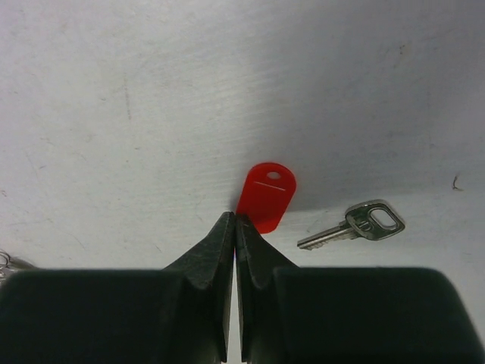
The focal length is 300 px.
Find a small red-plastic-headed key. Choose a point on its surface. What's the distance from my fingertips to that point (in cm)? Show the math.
Where the fingertips would meet: pixel (234, 218), depth ≈ 14.9 cm
Small red-plastic-headed key: pixel (267, 193), depth ≈ 13.3 cm
Ahead = object depth - fingertip depth = 13.3 - 14.9 = -1.6 cm
Right of the fingertips ≈ 1.5 cm
Down from the fingertips ≈ -1.3 cm
Straight-line distance = √(ahead² + right² + down²) = √((-1.6)² + 1.5² + (-1.3)²) = 2.5 cm
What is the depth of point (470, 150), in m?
0.10
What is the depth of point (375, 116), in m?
0.10
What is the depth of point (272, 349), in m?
0.04
